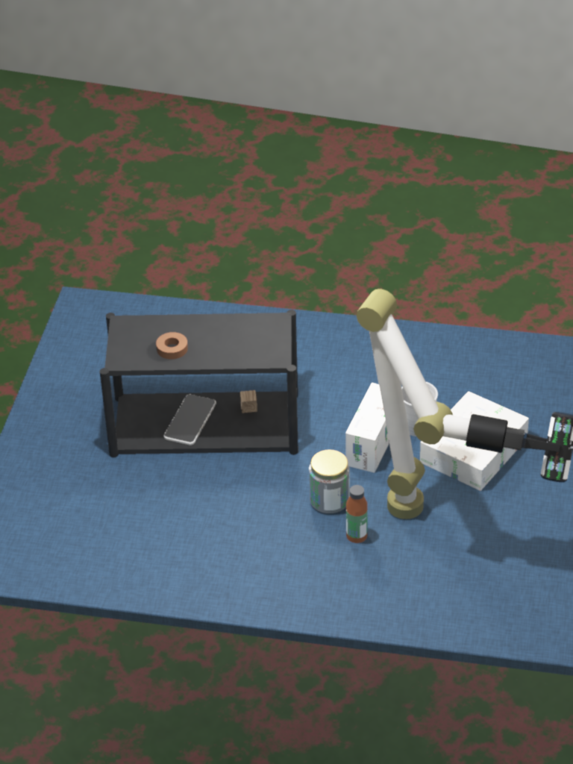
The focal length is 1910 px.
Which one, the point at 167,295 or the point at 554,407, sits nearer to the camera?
the point at 554,407

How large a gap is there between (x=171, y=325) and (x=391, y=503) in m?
0.623

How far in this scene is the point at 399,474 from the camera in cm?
401.7

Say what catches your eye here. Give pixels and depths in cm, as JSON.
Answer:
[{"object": "can", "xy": [561, 458], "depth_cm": 375.9}]

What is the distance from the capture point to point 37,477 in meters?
4.210

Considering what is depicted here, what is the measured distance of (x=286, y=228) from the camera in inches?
246.66

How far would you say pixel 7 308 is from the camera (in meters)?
5.992

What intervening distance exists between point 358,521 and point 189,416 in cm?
53.2

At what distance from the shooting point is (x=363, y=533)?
13.219ft

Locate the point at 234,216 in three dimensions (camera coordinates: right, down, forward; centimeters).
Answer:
(-17.2, -54.7, 632.0)

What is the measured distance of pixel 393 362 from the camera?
12.431 ft

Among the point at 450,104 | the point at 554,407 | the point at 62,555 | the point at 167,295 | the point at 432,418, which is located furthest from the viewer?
the point at 450,104

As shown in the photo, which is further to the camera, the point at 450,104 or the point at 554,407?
the point at 450,104

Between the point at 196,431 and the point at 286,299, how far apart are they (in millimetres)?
1768

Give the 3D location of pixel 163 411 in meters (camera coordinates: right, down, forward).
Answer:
(-0.281, 0.067, 4.340)

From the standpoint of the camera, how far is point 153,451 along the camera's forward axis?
425.4 cm

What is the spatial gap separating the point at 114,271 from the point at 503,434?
2.591m

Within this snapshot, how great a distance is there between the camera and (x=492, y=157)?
6538mm
